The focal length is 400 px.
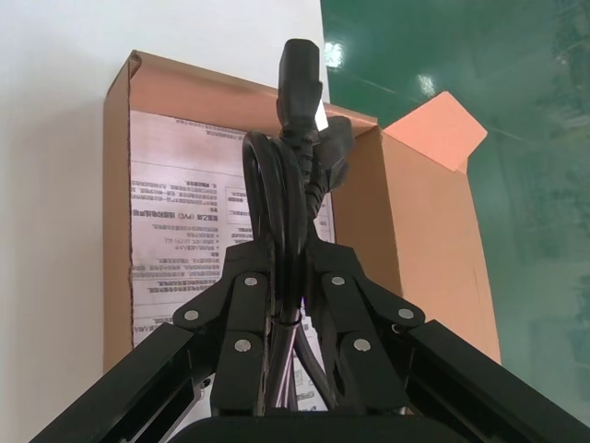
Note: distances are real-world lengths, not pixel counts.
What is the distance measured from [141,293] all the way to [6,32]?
0.150m

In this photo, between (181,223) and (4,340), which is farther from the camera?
(181,223)

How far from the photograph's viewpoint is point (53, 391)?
17.9 cm

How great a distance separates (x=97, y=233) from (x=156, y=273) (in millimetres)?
39

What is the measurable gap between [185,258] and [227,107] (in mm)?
97

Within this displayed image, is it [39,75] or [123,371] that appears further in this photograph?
[39,75]

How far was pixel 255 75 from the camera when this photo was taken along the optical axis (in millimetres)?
310

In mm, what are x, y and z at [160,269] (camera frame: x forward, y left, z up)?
(227, 78, -28)

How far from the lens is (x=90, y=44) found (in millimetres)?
222

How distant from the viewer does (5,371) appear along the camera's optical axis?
168mm

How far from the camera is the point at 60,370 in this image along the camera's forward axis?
0.599 feet

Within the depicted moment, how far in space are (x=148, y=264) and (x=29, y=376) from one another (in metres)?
0.078

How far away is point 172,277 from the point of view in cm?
23.1

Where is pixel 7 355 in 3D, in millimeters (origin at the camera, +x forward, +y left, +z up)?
(169, 129, -60)

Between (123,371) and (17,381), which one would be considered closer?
(123,371)

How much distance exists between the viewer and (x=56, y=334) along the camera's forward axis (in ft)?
0.603

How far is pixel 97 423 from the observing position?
0.229ft
